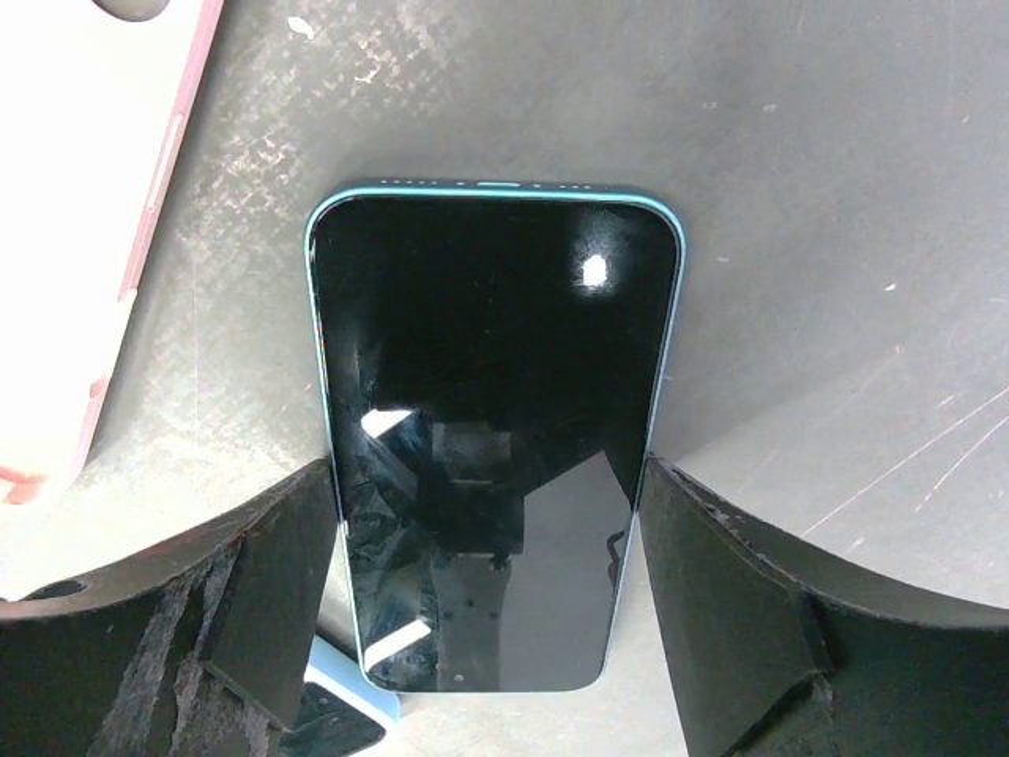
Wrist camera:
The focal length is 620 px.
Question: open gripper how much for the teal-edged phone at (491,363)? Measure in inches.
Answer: That'd be about 2.9 in.

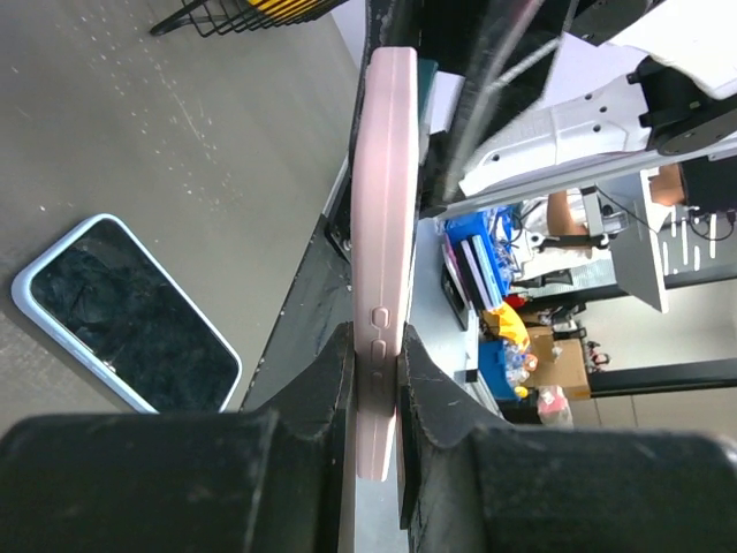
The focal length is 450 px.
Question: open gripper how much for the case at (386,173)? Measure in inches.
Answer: That'd be about 0.5 in.

